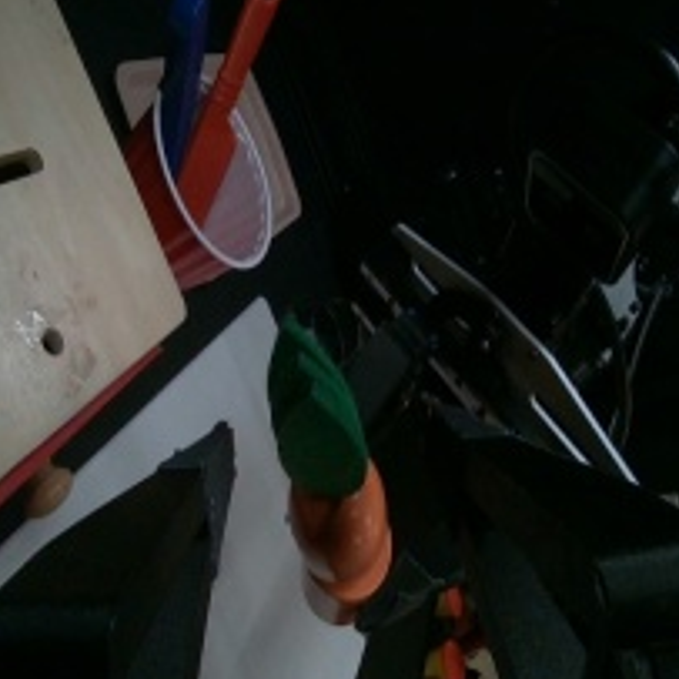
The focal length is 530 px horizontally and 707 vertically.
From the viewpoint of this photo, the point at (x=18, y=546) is 25.0 cm away.
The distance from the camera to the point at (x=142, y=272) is 23.5 cm.
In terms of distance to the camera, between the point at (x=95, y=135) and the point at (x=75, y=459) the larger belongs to the point at (x=75, y=459).
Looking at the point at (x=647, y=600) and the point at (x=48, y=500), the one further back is the point at (x=48, y=500).
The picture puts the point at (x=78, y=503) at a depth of 28.5 cm.
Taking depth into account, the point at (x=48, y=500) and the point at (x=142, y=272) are 8.3 cm apart.
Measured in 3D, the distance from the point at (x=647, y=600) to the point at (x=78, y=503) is 28.7 cm.
